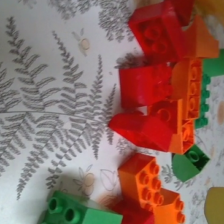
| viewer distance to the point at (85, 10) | 16.4cm |
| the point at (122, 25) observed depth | 19.6cm |
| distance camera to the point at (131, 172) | 20.0cm |
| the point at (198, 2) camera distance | 28.7cm |
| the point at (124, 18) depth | 19.8cm |
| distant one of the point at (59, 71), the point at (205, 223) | the point at (205, 223) |
